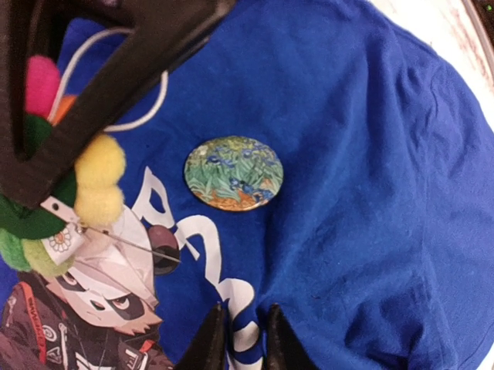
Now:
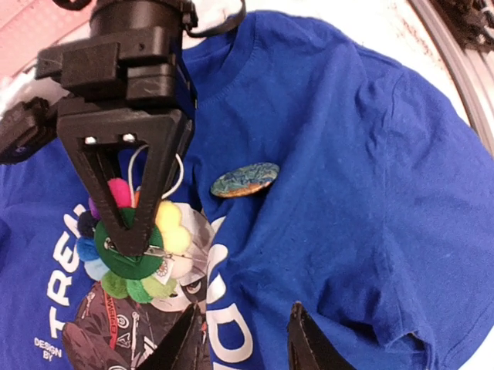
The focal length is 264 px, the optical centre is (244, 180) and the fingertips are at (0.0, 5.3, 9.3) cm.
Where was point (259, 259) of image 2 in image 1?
[288, 287]
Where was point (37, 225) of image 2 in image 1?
out of view
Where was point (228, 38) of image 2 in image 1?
out of view
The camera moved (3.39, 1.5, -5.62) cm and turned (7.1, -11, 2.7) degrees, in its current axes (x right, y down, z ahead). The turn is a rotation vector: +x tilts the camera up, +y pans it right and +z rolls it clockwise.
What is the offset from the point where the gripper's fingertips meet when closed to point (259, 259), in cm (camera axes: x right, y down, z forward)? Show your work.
Match in image 1: (288, 287)
Lens distortion: small
Corrected for the turn = (288, 287) rotated by (-7.1, 11, -2.7) degrees = (354, 331)
Parallax in x = 354 - 259 = 95 px
Pixels from centre = 354 - 244 = 110 px
Depth = (focal length × move right - pixels from centre × move ahead) / parallax = (264 × 3.39 - 110 × (-5.62)) / 95 = (894.96 - (-618.2)) / 95 = 1513.16 / 95 = 15.9 cm
Right of the camera = (x - centre x) × depth / focal length = (259 - 244) × 15.9 / 264 = 0.9 cm
Down from the camera = (y - centre y) × depth / focal length = (259 - 180) × 15.9 / 264 = 4.8 cm
Offset = (right, down, depth) - fingertips = (0.9, 4.8, 15.9) - (0.0, 5.3, 9.3) = (0.9, -0.5, 6.6) cm
Would the fingertips close on that exact spot? no
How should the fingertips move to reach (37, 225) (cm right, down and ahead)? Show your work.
Match in image 1: out of view, so can't triangulate
Estimated depth ≈ 19.0 cm
Right of the camera ≈ -19.2 cm
Down from the camera ≈ 4.2 cm
Offset = (right, down, depth) - fingertips = (-19.2, 4.2, 19.0) - (0.0, 5.3, 9.3) = (-19.2, -1.1, 9.7) cm
Would the fingertips close on that exact spot? no
